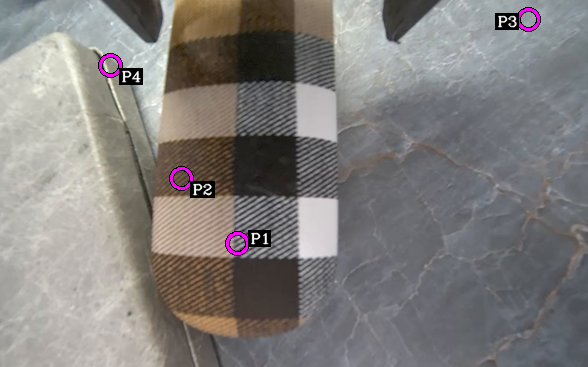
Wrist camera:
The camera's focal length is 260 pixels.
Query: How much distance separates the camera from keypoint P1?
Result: 7.3 centimetres
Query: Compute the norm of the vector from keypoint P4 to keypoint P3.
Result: 18.9 centimetres
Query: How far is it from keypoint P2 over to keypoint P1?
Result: 2.5 centimetres
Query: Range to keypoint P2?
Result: 7.7 centimetres
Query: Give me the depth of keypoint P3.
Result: 11.9 centimetres
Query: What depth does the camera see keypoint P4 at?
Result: 12.0 centimetres
